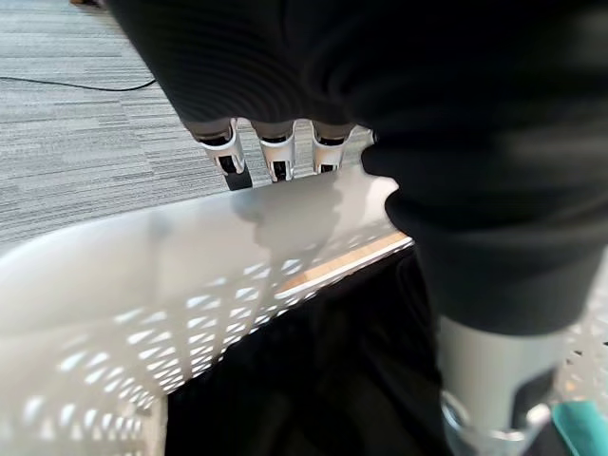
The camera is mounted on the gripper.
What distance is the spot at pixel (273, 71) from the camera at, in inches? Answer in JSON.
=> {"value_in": 2.5}
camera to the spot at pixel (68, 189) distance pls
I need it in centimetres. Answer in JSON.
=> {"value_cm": 56.9}
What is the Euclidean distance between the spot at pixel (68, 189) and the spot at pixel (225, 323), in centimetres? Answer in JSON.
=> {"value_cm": 64.0}
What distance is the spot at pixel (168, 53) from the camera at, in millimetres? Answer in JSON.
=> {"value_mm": 63}
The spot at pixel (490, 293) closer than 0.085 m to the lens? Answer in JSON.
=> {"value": true}
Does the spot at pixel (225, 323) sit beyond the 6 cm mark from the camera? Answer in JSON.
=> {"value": true}
